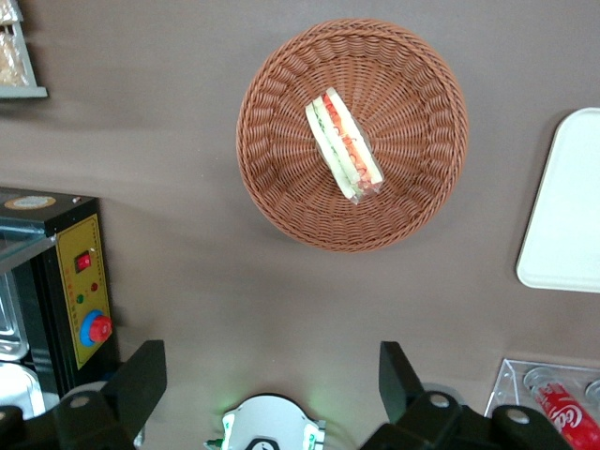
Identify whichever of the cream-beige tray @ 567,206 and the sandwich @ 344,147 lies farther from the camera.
cream-beige tray

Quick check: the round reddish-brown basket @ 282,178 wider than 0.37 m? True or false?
False.

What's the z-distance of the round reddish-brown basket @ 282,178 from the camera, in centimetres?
53.1

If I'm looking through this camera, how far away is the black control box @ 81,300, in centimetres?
55.8

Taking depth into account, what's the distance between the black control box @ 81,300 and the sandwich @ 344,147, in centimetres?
46.1

